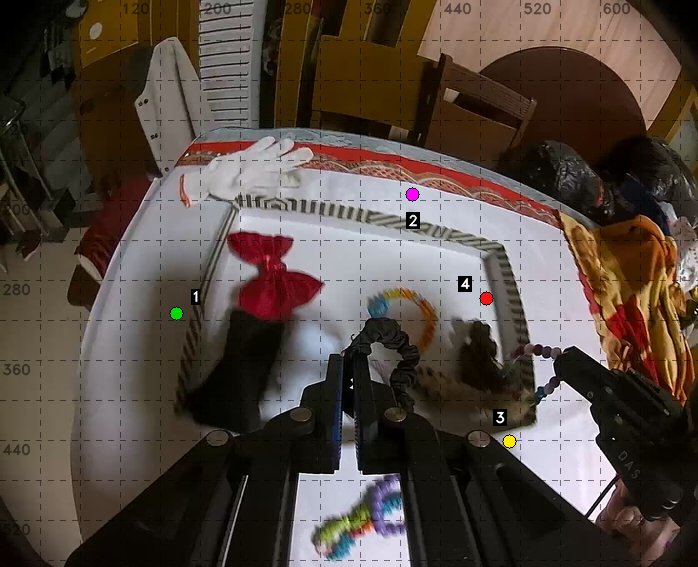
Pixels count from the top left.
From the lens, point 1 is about 22 centimetres away.
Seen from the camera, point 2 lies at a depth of 37 centimetres.
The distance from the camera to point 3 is 22 centimetres.
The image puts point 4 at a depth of 30 centimetres.
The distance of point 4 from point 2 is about 18 centimetres.
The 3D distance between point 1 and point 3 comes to 37 centimetres.
